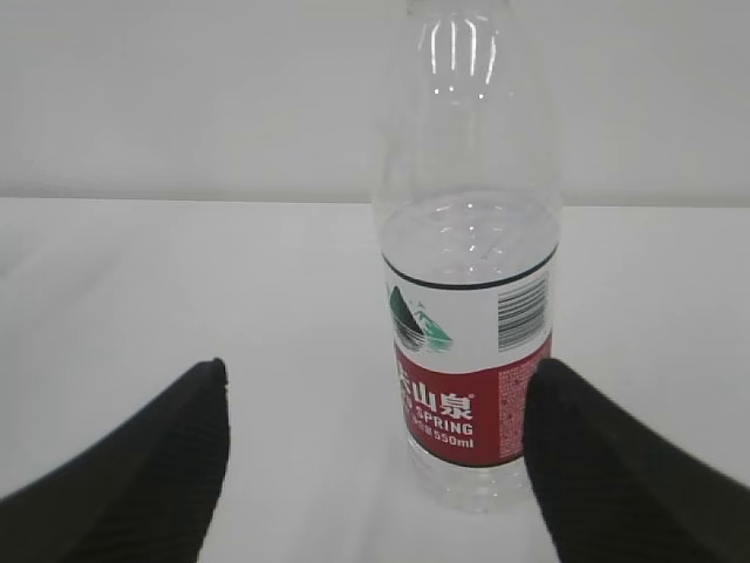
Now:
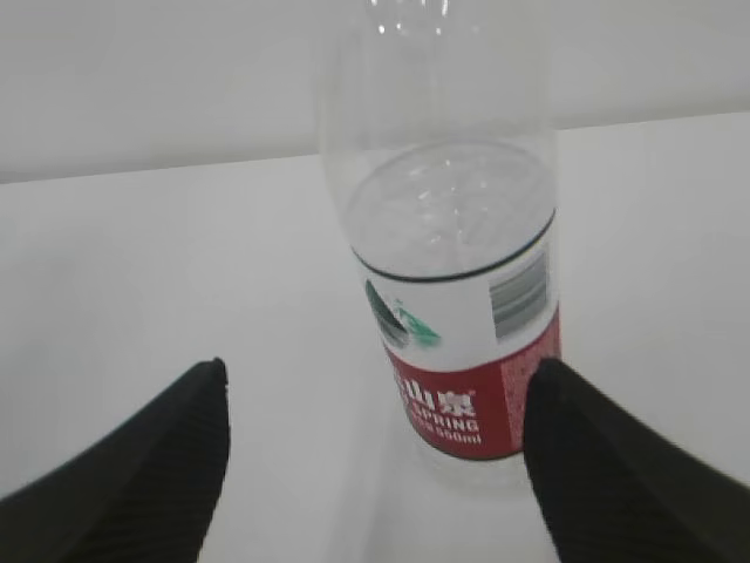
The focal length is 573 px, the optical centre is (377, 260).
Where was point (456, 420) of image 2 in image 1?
[454, 423]
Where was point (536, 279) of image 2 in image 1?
[536, 300]
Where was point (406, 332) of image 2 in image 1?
[422, 334]
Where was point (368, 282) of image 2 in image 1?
[395, 288]
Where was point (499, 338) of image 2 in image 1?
[501, 346]
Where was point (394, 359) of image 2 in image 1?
[405, 363]
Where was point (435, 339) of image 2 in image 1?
[447, 342]
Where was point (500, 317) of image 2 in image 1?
[504, 327]
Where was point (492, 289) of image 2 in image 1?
[500, 301]
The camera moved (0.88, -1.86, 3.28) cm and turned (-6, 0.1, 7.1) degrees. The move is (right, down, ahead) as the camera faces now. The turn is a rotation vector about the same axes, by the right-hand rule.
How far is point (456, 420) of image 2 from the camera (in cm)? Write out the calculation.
Same point in image 1: (454, 423)
Lens distortion: small
Without the rotation = (454, 423) rotated by (6, -0.1, -7.1) degrees = (467, 350)
Shift in y = 350 - 420 = -70 px
Pixels from centre = 350 - 260 = 90 px
Depth = (focal length * move down - pixels from centre * move ahead) / shift = (573 * (-1.86) - 90 * 3.28) / (-70) = (-1065.78 - 295.2) / (-70) = -1360.98 / (-70) = 19.4 cm
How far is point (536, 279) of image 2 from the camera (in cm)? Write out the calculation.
Same point in image 1: (536, 300)
Lens distortion: small
Without the rotation = (536, 300) rotated by (6, -0.1, -7.1) degrees = (535, 220)
Shift in y = 220 - 279 = -59 px
Pixels from centre = 220 - 260 = -40 px
Depth = (focal length * move down - pixels from centre * move ahead) / shift = (573 * (-1.86) - (-40) * 3.28) / (-59) = (-1065.78 - (-131.2)) / (-59) = -934.58 / (-59) = 15.8 cm
